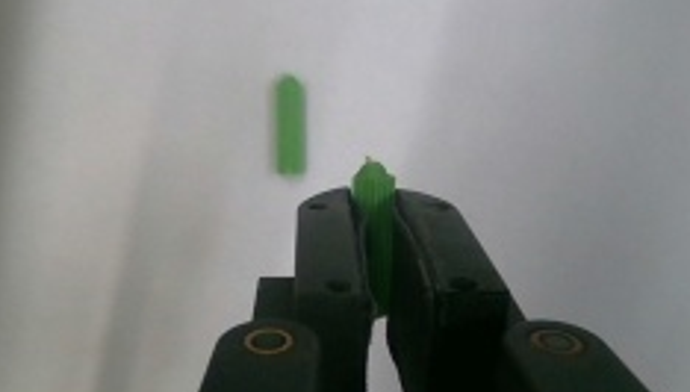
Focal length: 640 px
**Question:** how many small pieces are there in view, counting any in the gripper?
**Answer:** there are two small pieces.

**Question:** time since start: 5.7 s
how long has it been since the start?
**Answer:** 5.7 s

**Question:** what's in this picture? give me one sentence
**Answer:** a black gripper is holding a small green object between its jaws, with another green piece lying on a pale surface nearby.

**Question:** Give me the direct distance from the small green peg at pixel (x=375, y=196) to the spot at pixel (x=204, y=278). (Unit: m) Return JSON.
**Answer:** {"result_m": 0.080}

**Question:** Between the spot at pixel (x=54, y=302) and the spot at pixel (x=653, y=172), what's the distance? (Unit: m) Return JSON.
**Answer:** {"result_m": 0.170}

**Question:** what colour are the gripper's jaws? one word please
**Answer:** black

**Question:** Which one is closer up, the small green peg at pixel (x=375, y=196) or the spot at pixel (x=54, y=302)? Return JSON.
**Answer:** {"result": "small green peg at pixel (x=375, y=196)"}

